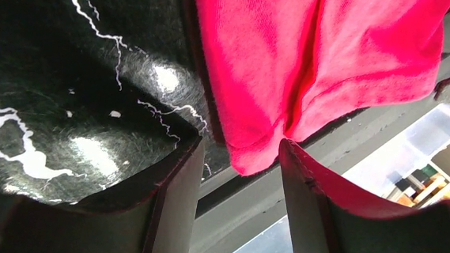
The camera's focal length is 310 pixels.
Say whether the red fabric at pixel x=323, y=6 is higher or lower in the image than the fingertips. higher
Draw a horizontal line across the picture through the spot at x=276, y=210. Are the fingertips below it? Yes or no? no
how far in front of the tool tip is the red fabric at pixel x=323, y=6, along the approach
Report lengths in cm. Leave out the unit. 3.0
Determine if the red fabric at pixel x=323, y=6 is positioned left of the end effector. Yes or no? no
